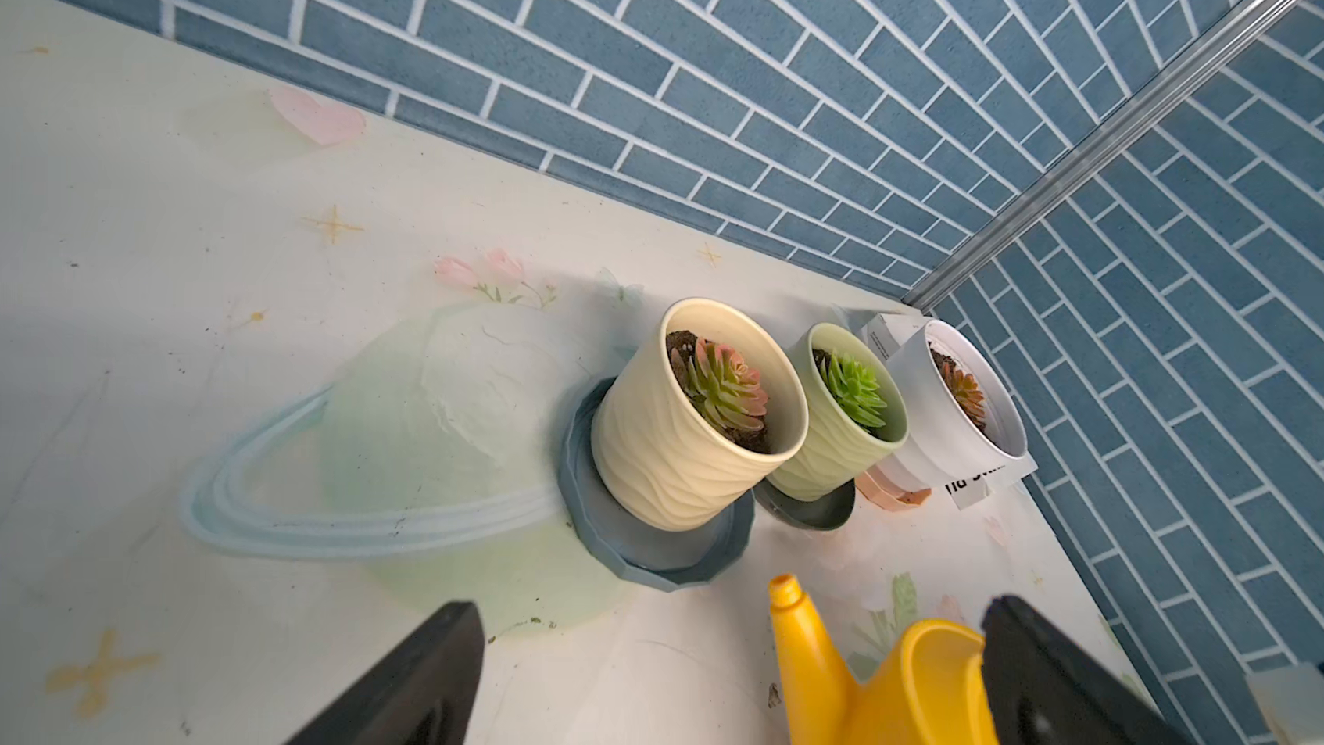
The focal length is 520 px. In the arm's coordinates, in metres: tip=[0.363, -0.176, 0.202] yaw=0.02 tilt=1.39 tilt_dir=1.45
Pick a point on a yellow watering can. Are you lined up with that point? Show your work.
Yellow watering can: at (899, 684)
Spot straight below the gripper: below the image
Offset right in the image ≈ 0.155 m
Offset up in the image ≈ 0.036 m
Image right, in the arm's axes = (cos(yaw), sin(yaw)) = (cos(0.02), sin(0.02)) = (1.000, 0.020)
Image up, in the arm's axes = (-sin(yaw), cos(yaw)) = (-0.020, 1.000)
Move = offset right * image right + offset up * image up = 0.155 * (1.000, 0.020) + 0.036 * (-0.020, 1.000) = (0.154, 0.039) m
Goal = tip + move = (0.363, -0.176) + (0.154, 0.039) = (0.517, -0.137) m
Distance to move = sqrt(0.154^2 + 0.039^2) = 0.159 m
Lined up (within 0.02 m)? 0.159 >= 0.02, so no
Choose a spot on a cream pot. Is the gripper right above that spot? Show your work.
Cream pot: at (688, 448)
Spot straight below the gripper: below the image
Offset right in the image ≈ 0.055 m
Offset up in the image ≈ 0.122 m
Image right, in the arm's axes = (cos(yaw), sin(yaw)) = (cos(0.02), sin(0.02)) = (1.000, 0.020)
Image up, in the arm's axes = (-sin(yaw), cos(yaw)) = (-0.020, 1.000)
Move = offset right * image right + offset up * image up = 0.055 * (1.000, 0.020) + 0.122 * (-0.020, 1.000) = (0.053, 0.123) m
Goal = tip + move = (0.363, -0.176) + (0.053, 0.123) = (0.416, -0.053) m
Distance to move = sqrt(0.053^2 + 0.123^2) = 0.134 m
Lined up (within 0.02 m)? 0.134 >= 0.02, so no
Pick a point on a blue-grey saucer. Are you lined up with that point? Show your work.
Blue-grey saucer: at (647, 550)
Spot straight below the gripper: below the image
Offset right in the image ≈ 0.078 m
Offset up in the image ≈ 0.109 m
Image right, in the arm's axes = (cos(yaw), sin(yaw)) = (cos(0.02), sin(0.02)) = (1.000, 0.020)
Image up, in the arm's axes = (-sin(yaw), cos(yaw)) = (-0.020, 1.000)
Move = offset right * image right + offset up * image up = 0.078 * (1.000, 0.020) + 0.109 * (-0.020, 1.000) = (0.076, 0.111) m
Goal = tip + move = (0.363, -0.176) + (0.076, 0.111) = (0.439, -0.065) m
Distance to move = sqrt(0.076^2 + 0.111^2) = 0.135 m
Lined up (within 0.02 m)? 0.135 >= 0.02, so no
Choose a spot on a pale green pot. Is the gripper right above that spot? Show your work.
Pale green pot: at (827, 457)
Spot straight below the gripper: below the image
Offset right in the image ≈ 0.181 m
Offset up in the image ≈ 0.178 m
Image right, in the arm's axes = (cos(yaw), sin(yaw)) = (cos(0.02), sin(0.02)) = (1.000, 0.020)
Image up, in the arm's axes = (-sin(yaw), cos(yaw)) = (-0.020, 1.000)
Move = offset right * image right + offset up * image up = 0.181 * (1.000, 0.020) + 0.178 * (-0.020, 1.000) = (0.177, 0.182) m
Goal = tip + move = (0.363, -0.176) + (0.177, 0.182) = (0.540, 0.006) m
Distance to move = sqrt(0.177^2 + 0.182^2) = 0.254 m
Lined up (within 0.02 m)? 0.254 >= 0.02, so no
